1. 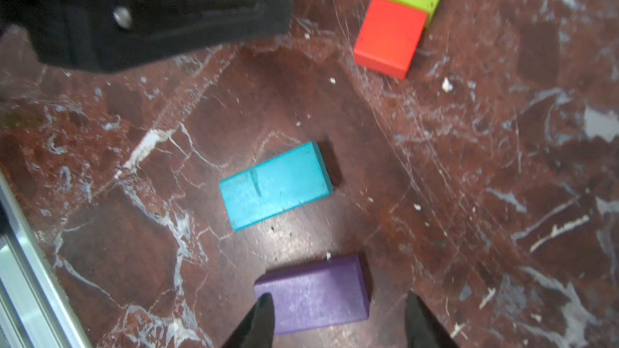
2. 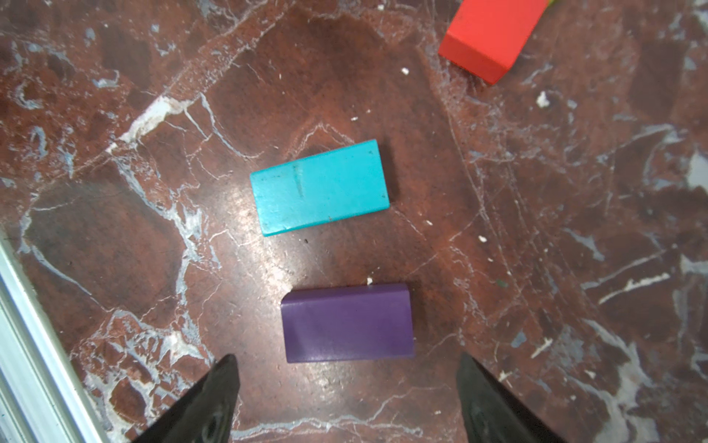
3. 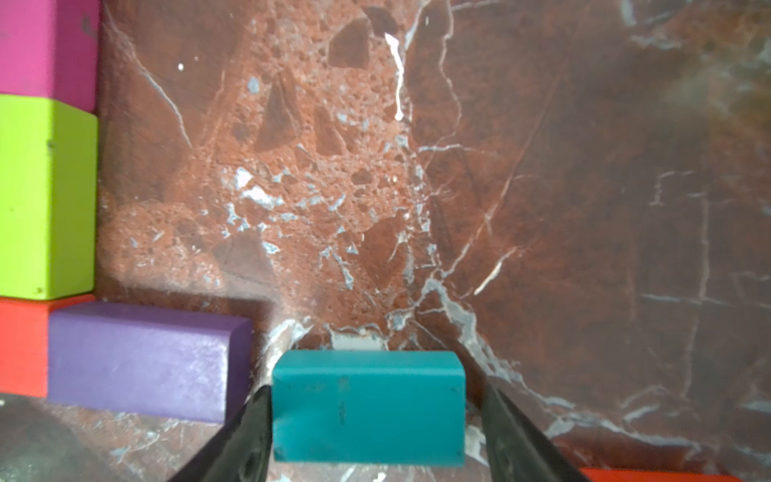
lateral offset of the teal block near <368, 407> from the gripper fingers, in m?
left: 0.003 metres
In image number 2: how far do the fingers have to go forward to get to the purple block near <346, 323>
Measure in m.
0.021 metres
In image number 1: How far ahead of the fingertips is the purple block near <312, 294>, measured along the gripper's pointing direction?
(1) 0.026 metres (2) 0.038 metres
(1)
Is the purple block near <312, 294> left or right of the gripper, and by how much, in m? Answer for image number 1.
left: 0.015 metres
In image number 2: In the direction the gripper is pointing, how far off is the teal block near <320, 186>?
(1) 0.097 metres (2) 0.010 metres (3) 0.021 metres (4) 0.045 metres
(4)
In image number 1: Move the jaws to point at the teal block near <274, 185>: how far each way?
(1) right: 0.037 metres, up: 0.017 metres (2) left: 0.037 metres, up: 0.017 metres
(2)
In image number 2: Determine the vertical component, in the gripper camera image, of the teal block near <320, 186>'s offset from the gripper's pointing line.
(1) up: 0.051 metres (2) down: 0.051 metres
(1)
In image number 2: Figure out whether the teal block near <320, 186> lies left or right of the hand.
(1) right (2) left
(2)
